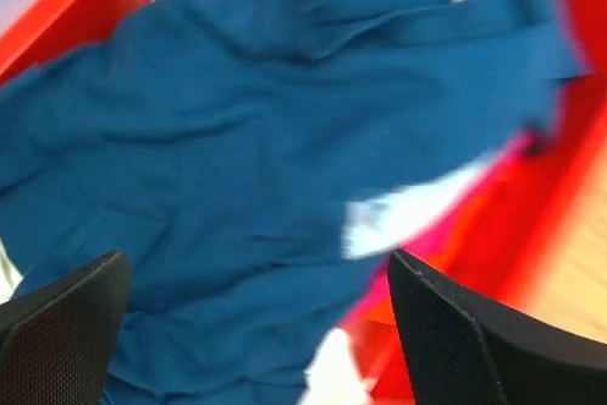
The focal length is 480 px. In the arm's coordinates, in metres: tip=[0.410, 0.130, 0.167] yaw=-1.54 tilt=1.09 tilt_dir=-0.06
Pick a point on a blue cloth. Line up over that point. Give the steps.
Blue cloth: at (203, 141)
Where the gripper would land: (231, 276)
Error right in the picture ≈ -0.015 m
Error up in the picture ≈ 0.068 m
Picture right, in the arm's axes = (cos(yaw), sin(yaw)) = (cos(-1.54), sin(-1.54)) = (0.031, -1.000)
Picture up, in the arm's axes = (-sin(yaw), cos(yaw)) = (1.000, 0.031)
Move = error right × picture right + error up × picture up = -0.015 × (0.031, -1.000) + 0.068 × (1.000, 0.031) = (0.068, 0.017) m
Target = tip + move = (0.410, 0.130) + (0.068, 0.017) = (0.478, 0.147) m
Distance to move = √(0.068² + 0.017²) = 0.070 m
Lined up before moving (within 0.02 m)? 0.070 ≥ 0.02, so no
